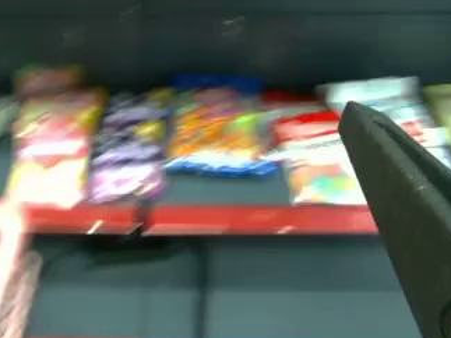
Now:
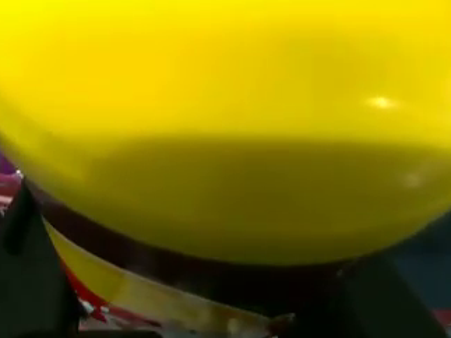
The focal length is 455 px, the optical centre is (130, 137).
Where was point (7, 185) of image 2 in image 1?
out of view
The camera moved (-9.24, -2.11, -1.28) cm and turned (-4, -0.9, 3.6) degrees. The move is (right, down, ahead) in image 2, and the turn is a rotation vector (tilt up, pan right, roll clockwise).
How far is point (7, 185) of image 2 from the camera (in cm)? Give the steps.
Match in image 1: out of view, so can't triangulate
Depth by eye ~ 71.9 cm
